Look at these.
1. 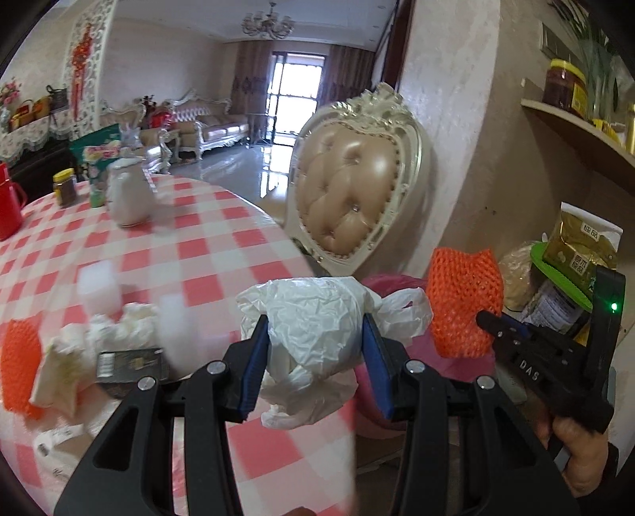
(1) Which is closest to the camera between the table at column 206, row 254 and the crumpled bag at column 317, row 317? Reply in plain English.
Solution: The crumpled bag is closest.
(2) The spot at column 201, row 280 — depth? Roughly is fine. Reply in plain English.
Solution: Close to 34 cm.
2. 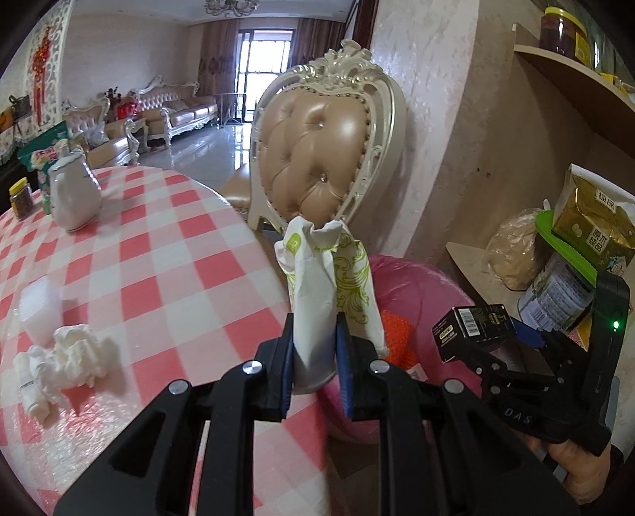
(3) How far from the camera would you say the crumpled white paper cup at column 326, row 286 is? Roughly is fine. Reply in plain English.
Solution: Approximately 11 cm.
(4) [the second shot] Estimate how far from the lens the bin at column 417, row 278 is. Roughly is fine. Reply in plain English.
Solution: That's 35 cm.
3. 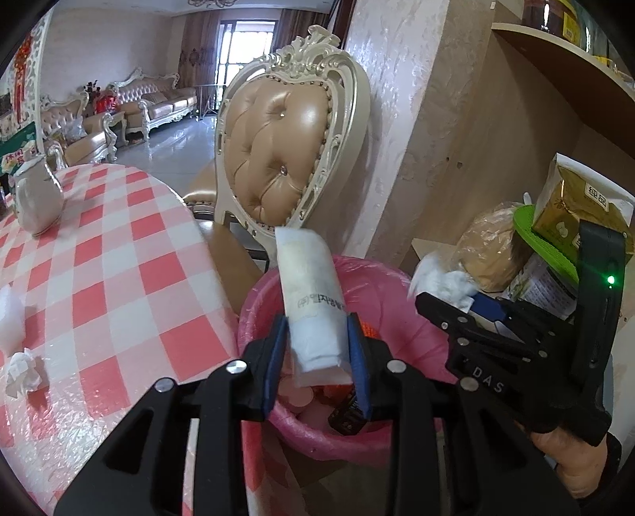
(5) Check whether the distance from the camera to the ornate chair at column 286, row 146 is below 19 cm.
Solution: Nope
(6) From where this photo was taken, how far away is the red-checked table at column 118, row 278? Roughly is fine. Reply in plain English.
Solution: Depth: 23 cm.
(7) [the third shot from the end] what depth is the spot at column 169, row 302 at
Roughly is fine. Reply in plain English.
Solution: 20 cm or so.
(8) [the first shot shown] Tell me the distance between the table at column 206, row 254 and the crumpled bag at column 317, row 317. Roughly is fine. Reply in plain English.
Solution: Looks like 35 cm.
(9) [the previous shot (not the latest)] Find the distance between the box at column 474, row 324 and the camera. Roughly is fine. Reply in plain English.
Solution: That's 18 cm.
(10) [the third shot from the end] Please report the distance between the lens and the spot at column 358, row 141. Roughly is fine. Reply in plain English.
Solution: Somewhere near 60 cm.
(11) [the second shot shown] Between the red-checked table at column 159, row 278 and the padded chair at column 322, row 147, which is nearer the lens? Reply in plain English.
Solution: That would be the red-checked table.
